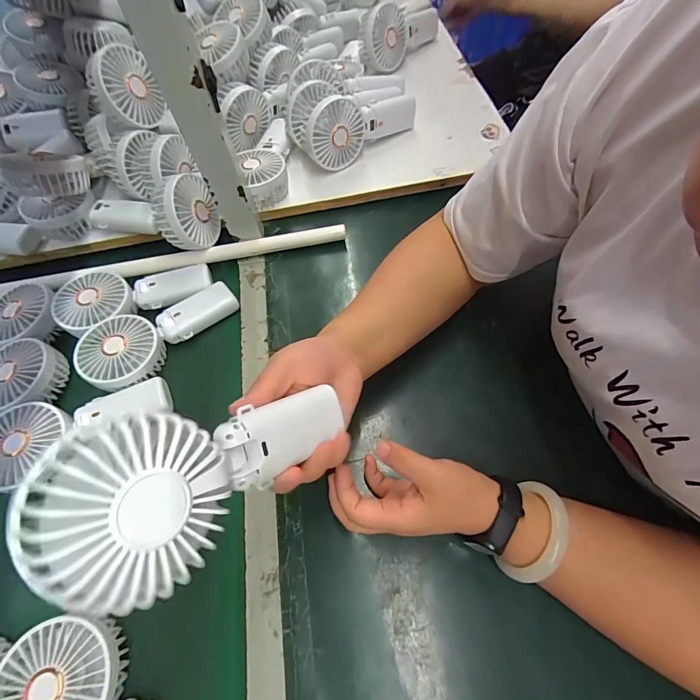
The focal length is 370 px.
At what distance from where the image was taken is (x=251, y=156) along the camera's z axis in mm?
513

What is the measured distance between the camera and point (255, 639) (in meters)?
0.31

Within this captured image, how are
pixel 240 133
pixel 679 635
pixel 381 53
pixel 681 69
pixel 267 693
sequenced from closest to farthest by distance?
pixel 681 69, pixel 679 635, pixel 267 693, pixel 240 133, pixel 381 53

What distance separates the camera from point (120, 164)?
1.561ft

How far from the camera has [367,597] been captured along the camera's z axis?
0.31m

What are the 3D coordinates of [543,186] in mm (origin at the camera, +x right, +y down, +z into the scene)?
(141, -120, 270)

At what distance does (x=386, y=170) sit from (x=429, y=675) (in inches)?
22.38

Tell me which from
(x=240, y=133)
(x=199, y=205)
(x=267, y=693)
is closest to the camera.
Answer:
(x=267, y=693)

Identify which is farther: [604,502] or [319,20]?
[319,20]

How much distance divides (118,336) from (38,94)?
41.1cm

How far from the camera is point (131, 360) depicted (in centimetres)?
41.3

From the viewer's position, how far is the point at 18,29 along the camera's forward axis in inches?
21.07

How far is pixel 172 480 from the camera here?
0.569 feet

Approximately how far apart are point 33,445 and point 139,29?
44.2 cm

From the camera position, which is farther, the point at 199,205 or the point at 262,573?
the point at 199,205

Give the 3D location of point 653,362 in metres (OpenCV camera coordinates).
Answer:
(0.188, 0.008, 0.229)

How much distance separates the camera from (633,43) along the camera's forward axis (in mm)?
192

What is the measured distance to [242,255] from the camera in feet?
1.62

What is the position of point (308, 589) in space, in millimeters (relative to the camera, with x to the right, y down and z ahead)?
(-36, 205, 316)

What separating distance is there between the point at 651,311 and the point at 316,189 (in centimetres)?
42.5

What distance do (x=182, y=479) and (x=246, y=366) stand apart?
257mm
